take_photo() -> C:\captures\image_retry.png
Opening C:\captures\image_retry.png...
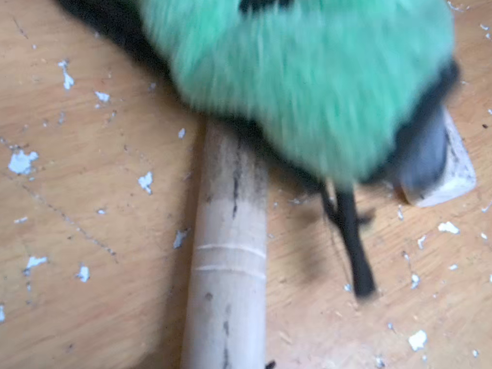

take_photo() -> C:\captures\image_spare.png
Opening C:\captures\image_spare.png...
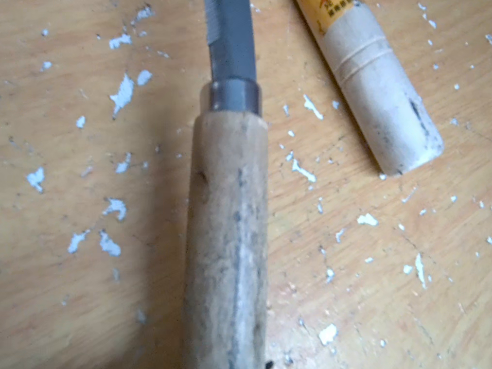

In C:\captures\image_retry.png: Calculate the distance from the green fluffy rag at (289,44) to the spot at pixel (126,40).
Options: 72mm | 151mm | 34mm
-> 72mm
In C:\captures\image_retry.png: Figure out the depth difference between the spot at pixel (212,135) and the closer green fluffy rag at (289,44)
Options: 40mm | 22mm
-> 22mm
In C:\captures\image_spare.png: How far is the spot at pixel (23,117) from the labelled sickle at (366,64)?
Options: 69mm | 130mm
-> 130mm
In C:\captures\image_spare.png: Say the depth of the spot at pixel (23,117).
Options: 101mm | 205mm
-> 101mm
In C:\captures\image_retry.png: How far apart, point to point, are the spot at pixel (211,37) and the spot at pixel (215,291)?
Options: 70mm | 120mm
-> 70mm
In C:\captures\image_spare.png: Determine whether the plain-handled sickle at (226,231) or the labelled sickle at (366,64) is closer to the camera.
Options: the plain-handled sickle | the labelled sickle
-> the plain-handled sickle
